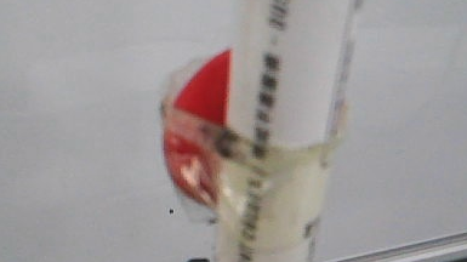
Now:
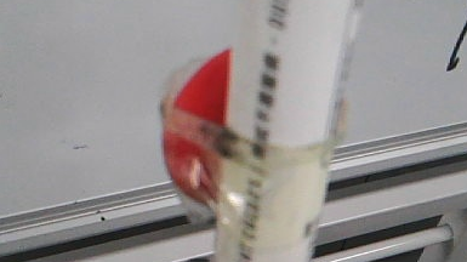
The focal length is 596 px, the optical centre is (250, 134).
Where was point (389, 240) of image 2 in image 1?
out of view
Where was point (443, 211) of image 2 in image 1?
out of view
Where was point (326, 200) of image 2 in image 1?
out of view
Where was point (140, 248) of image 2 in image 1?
out of view
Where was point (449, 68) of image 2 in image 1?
out of view
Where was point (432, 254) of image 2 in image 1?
out of view
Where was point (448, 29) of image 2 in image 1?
out of view
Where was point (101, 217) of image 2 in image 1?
out of view
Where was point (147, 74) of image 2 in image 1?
hidden
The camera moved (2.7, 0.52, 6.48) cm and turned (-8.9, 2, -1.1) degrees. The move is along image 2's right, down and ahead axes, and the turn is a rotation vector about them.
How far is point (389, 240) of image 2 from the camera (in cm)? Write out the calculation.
In image 1: out of view, so can't triangulate
Estimated depth ≈ 36.0 cm
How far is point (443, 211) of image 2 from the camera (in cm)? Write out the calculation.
In image 1: out of view, so can't triangulate
Estimated depth ≈ 32.8 cm
